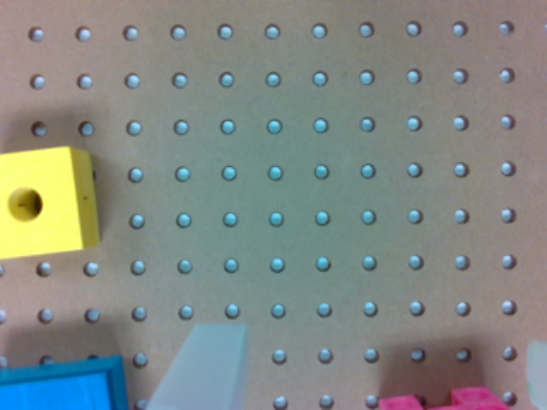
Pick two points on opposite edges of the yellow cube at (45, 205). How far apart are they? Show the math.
Real size ≈ 4.7 cm
Edges: (39, 151), (51, 251)
Size in the image = sqrt((51 - 39)^2 + (251 - 151)^2) = 101 px
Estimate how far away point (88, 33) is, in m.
0.274
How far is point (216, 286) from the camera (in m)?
0.277
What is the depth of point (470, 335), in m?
0.280
